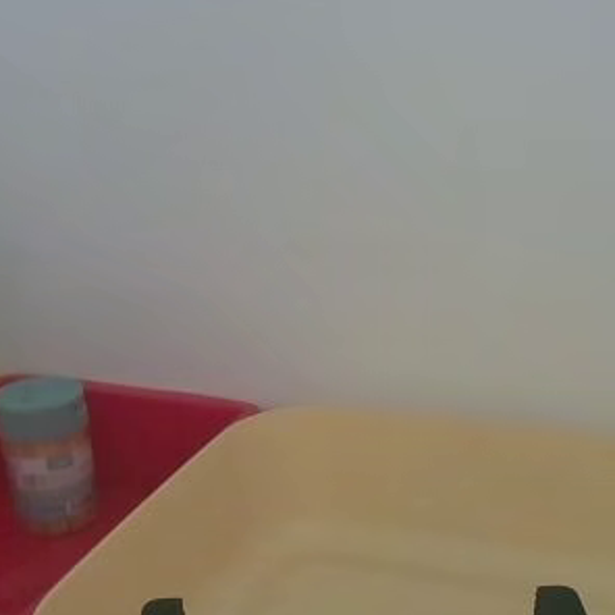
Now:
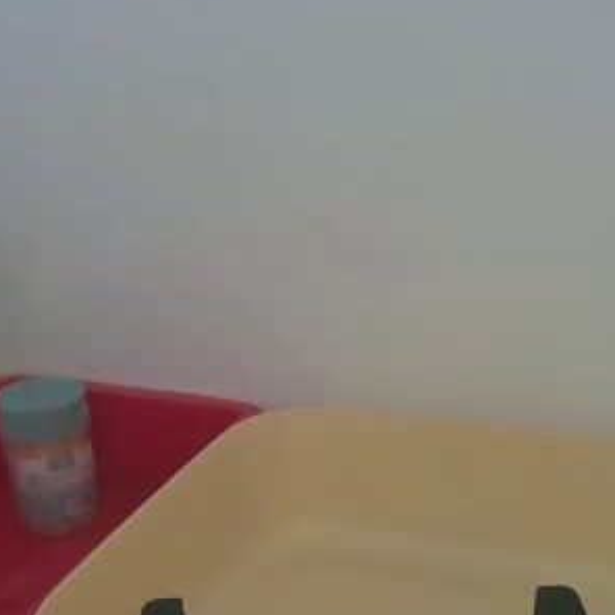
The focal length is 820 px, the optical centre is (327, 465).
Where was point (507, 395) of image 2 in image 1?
[507, 394]
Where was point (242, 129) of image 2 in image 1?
[240, 128]
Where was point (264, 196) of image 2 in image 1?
[263, 195]
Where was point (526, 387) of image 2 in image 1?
[526, 386]
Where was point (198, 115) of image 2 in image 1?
[197, 113]
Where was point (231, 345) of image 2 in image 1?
[230, 345]
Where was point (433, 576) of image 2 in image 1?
[432, 575]
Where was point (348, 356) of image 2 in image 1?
[347, 355]
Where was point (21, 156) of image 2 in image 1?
[20, 156]
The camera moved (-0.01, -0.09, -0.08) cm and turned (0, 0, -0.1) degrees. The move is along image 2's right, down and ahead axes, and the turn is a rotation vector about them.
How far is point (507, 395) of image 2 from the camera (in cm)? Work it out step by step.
Same point in image 1: (507, 394)
Lens distortion: small
With the camera's turn undone = (507, 394) rotated by (0, 0, 0.1) degrees = (507, 394)
Parallax in y = 394 − 395 = -1 px, too small to triangulate
Estimated depth ≈ 43.4 cm
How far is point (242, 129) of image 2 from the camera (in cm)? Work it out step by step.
Same point in image 1: (240, 128)
Lens distortion: small
With the camera's turn undone = (240, 128) rotated by (0, 0, 0.1) degrees = (241, 128)
Parallax in x = 241 − 242 = -1 px, too small to triangulate
Estimated depth ≈ 41.9 cm
